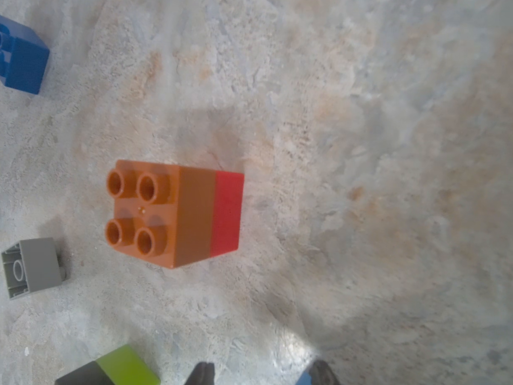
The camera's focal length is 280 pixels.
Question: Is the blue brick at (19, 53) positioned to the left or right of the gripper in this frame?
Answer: Left

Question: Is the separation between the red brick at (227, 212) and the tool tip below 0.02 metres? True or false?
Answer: False

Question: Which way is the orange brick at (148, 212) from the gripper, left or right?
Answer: Left

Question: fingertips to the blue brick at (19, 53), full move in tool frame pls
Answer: 0.160 metres left; 0.091 metres up; 0.146 metres forward

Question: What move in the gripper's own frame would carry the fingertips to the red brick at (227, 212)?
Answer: 0.014 metres left; 0.035 metres up; 0.040 metres forward

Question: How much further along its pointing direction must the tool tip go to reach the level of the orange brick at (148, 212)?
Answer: Around 0.025 metres

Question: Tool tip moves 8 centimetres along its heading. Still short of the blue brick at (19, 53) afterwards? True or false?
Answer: True

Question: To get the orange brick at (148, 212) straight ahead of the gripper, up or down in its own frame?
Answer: Up

